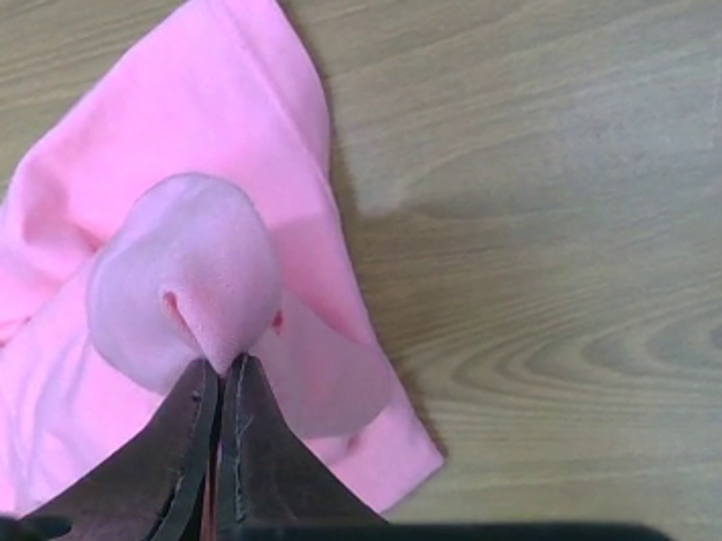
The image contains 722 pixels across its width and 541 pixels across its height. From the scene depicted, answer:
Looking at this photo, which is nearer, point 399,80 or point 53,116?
point 399,80

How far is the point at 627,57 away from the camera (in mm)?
293

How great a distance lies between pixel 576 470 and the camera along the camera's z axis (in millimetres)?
302

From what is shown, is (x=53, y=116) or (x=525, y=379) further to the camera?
(x=53, y=116)

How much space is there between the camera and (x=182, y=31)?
316 mm

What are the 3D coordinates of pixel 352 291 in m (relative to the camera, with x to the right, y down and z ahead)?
(-0.004, 0.008, 0.308)

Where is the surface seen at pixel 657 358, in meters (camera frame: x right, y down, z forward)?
(0.102, 0.031, 0.295)

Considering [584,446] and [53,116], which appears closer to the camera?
[584,446]

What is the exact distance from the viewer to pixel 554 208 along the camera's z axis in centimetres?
30.0

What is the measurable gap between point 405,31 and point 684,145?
10.6 cm

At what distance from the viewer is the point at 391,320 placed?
1.030 feet

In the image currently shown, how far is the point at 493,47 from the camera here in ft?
0.99

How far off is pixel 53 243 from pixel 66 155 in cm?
3.8

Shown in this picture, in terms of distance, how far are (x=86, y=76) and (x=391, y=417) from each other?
0.19 metres

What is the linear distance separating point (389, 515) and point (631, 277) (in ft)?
0.41

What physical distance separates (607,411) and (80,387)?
19.0 centimetres

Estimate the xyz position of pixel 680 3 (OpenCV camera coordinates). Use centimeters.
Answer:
(10.8, -9.1, 28.9)

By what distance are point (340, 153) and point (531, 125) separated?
0.07m

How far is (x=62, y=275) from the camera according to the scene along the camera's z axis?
0.33m

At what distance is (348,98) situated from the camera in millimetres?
314

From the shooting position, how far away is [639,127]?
293 millimetres
